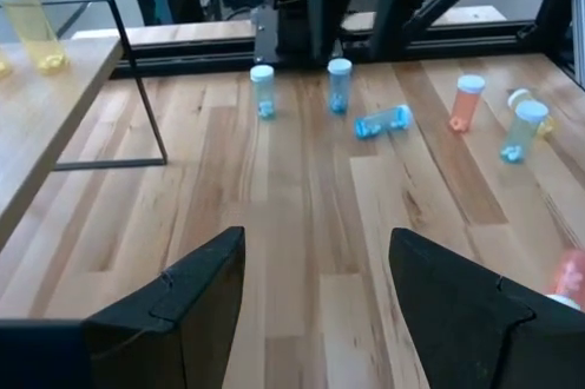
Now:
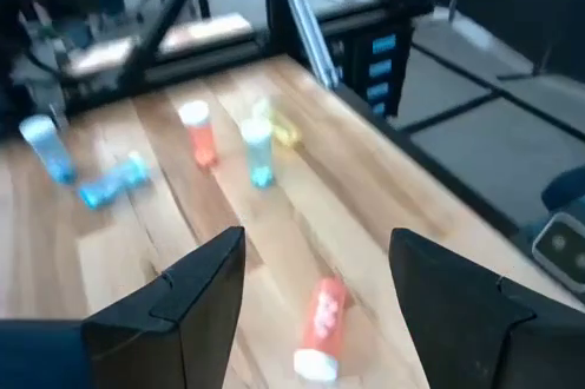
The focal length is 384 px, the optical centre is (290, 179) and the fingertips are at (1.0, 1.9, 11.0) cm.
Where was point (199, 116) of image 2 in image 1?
[476, 86]
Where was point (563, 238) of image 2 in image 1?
out of view
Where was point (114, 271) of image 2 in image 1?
[379, 190]
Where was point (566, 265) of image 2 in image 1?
out of view
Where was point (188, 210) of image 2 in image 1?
[439, 160]
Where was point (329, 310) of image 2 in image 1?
[574, 278]
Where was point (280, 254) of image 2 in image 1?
[524, 219]
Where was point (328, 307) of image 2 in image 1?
[573, 275]
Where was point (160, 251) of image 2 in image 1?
[416, 184]
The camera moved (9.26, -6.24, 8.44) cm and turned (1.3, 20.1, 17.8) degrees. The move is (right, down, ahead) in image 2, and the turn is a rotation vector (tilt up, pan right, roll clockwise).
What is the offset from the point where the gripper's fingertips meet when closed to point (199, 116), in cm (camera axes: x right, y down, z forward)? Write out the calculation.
Same point in image 1: (476, 86)
Lens distortion: small
Corrected for the turn = (476, 86) rotated by (-1.3, -20.1, -17.8) degrees = (298, 75)
Parallax in x = 298 - 199 = 99 px
Pixels from centre = 298 - 290 = 8 px
Depth = (focal length * move right - pixels from centre * move ahead) / parallax = (384 * 9.26 - 8 * 8.44) / 99 = (3555.84 - 67.52) / 99 = 3488.32 / 99 = 35.2 cm
Right of the camera = (x - centre x) * depth / focal length = (199 - 290) * 35.2 / 384 = -8.3 cm
Down from the camera = (y - centre y) * depth / focal length = (116 - 179) * 35.2 / 384 = -5.8 cm
From the fingertips = (right, down, depth) - fingertips = (-8.3, -5.8, 35.2) - (1.0, 1.9, 11.0) = (-9.3, -7.7, 24.2) cm
Would closing now pinch that exact spot? no
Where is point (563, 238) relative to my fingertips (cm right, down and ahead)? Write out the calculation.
Same point in image 1: out of view, so can't triangulate
Depth ~ 26.4 cm
Right of the camera ~ 19.0 cm
Down from the camera ~ 4.1 cm
From the fingertips = (right, down, depth) - fingertips = (19.0, 4.1, 26.4) - (1.0, 1.9, 11.0) = (18.0, 2.2, 15.4) cm
Would closing now pinch that exact spot? no
